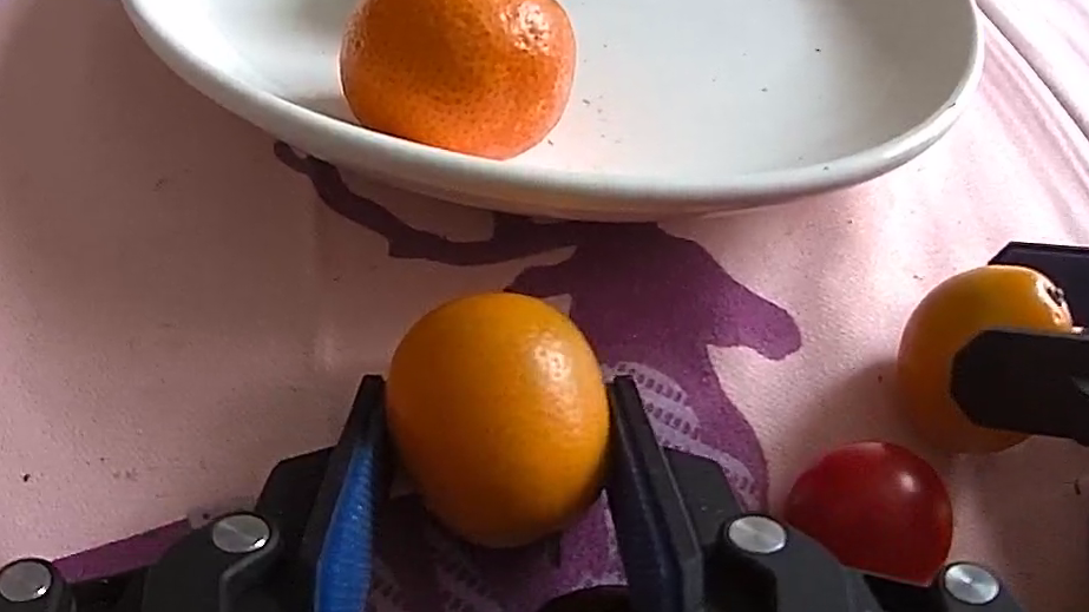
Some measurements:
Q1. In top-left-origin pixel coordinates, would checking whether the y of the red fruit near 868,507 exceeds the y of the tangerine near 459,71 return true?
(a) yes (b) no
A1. (a) yes

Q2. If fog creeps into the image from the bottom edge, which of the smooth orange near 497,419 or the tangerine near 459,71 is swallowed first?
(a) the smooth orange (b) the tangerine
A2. (a) the smooth orange

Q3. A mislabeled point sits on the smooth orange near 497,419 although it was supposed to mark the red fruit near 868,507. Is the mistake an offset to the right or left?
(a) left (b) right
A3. (a) left

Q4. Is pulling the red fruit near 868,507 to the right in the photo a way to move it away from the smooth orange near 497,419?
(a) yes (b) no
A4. (a) yes

